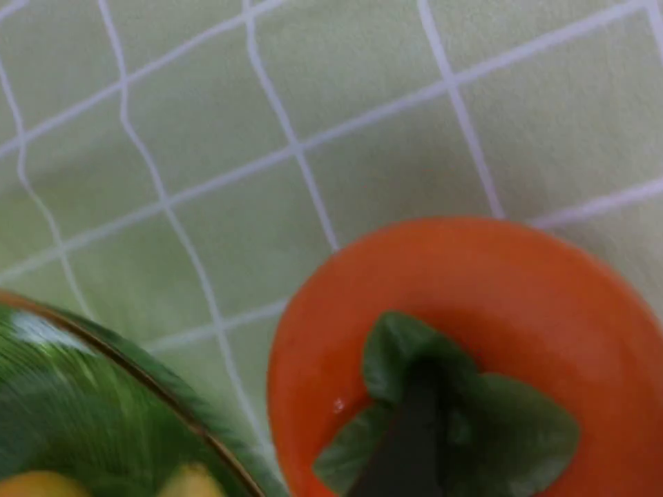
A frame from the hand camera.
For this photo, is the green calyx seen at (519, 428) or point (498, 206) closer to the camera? the green calyx seen at (519, 428)
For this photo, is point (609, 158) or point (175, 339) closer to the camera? point (609, 158)
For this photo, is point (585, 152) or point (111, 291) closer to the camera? point (585, 152)
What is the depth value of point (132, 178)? 21.7 cm
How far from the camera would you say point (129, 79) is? 21.3 cm
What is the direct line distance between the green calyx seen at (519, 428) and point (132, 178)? 15.8 cm
